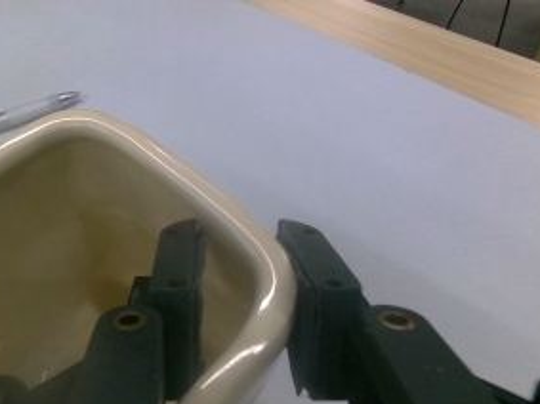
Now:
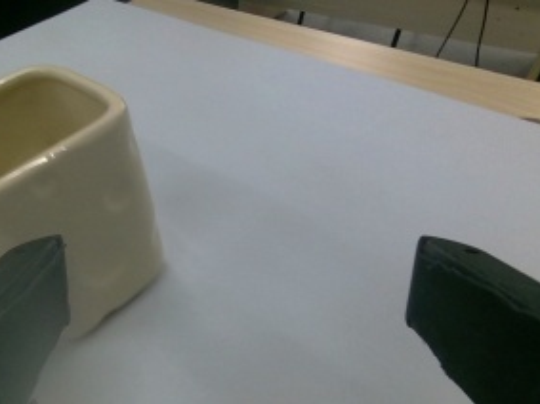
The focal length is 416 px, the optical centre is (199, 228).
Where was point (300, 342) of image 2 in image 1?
out of view
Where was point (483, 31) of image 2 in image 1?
out of view
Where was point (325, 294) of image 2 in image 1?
out of view
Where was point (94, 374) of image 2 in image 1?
out of view
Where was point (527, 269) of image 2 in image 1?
out of view
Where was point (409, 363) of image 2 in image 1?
out of view
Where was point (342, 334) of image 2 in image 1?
out of view
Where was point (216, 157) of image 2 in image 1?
[244, 206]
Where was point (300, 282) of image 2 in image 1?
out of view
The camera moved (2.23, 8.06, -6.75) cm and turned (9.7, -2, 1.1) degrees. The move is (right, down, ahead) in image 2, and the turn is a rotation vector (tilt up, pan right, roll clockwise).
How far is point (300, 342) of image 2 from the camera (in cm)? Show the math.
Same point in image 1: out of view, so can't triangulate
Estimated depth ~ 20.5 cm
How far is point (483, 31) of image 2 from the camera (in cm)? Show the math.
Same point in image 1: out of view, so can't triangulate
Estimated depth ~ 120.4 cm
